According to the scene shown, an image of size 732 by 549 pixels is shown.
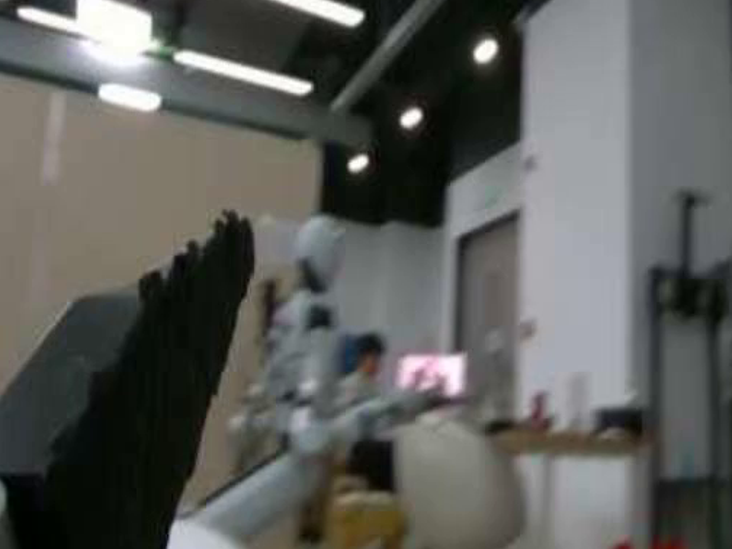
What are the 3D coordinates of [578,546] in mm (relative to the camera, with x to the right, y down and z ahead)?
(1239, 1184, 3972)

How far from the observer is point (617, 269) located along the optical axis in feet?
13.413

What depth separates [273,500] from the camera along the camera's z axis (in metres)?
2.422

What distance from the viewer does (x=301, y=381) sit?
7.767 ft

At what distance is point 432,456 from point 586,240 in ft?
6.612

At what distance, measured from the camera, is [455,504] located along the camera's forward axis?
9.516 ft

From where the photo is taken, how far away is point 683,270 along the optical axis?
13.161ft

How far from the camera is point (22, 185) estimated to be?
3.700m

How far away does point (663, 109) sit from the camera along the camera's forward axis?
421.2cm

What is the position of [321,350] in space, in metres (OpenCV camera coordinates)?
(-0.131, 0.185, 2.403)

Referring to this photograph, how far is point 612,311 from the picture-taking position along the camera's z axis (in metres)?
4.114

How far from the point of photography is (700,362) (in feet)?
13.417

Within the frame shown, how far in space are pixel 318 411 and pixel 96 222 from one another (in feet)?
6.361

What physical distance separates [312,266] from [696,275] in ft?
8.622

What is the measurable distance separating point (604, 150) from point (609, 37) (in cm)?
56.8

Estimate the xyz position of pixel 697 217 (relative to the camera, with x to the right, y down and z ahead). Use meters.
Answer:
(2.119, -0.276, 4.205)

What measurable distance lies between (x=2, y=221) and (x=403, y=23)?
11.588 feet
